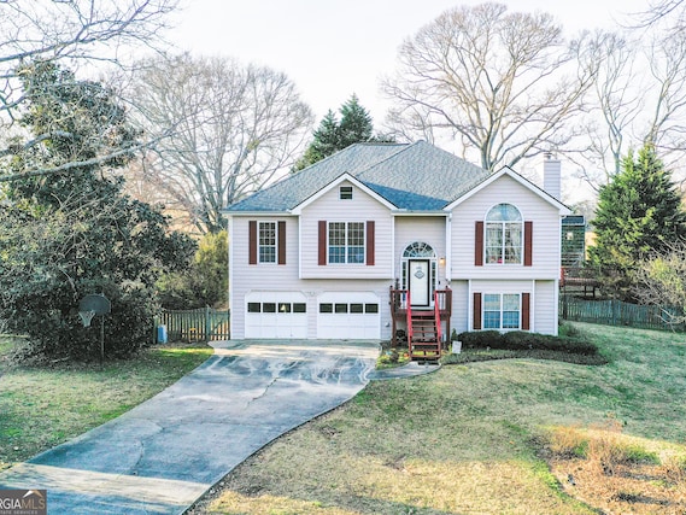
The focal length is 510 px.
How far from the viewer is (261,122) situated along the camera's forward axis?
31.9 m

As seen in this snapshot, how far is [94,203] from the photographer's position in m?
14.3

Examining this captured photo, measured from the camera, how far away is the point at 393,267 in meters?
18.3

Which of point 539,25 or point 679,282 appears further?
point 539,25

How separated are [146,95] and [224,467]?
24.7 meters

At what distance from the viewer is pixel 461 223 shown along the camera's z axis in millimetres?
18195

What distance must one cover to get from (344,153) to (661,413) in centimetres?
1558

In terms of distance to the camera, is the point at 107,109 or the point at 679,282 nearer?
the point at 107,109

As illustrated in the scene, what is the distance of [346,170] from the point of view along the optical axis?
19487mm

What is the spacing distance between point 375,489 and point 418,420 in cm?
326

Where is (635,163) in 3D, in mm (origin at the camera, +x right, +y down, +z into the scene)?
(14543, -4666, 24812)

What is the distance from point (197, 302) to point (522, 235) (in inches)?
600

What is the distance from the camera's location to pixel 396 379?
13.5 m

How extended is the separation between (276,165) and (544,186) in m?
18.6

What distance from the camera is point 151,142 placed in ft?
32.4

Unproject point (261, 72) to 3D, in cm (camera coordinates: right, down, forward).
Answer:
(-503, -1134, 3132)

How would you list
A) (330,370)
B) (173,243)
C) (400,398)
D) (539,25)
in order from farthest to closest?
(539,25)
(173,243)
(330,370)
(400,398)

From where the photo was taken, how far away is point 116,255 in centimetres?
1578

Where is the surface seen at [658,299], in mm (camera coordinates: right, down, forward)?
(14170, 1893, 22398)

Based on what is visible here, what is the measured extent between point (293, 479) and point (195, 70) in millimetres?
25957

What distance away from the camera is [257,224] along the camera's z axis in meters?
18.9

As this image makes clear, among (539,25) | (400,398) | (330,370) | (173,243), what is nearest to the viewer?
(400,398)
